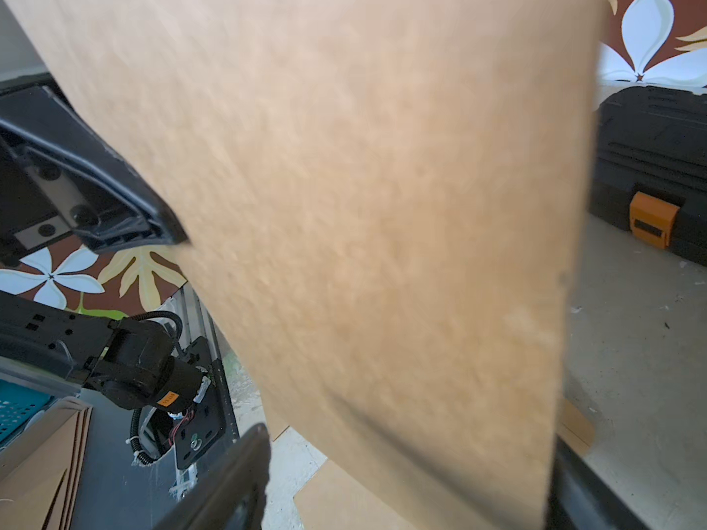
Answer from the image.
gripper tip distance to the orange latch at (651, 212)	32.7 cm
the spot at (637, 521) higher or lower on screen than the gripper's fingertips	lower
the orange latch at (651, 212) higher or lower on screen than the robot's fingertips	higher
